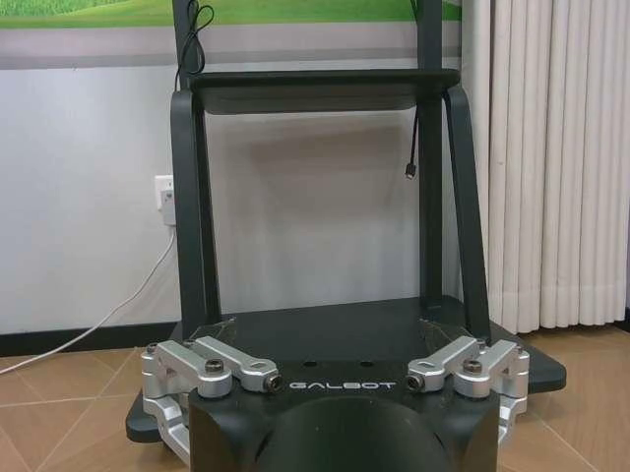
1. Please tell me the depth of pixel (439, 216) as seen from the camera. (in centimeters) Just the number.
88.3
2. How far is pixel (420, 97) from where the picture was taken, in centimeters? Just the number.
78.7
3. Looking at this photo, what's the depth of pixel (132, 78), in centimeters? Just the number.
88.5
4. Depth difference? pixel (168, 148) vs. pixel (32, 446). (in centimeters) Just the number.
28.7
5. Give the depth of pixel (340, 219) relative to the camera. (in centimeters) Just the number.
98.4
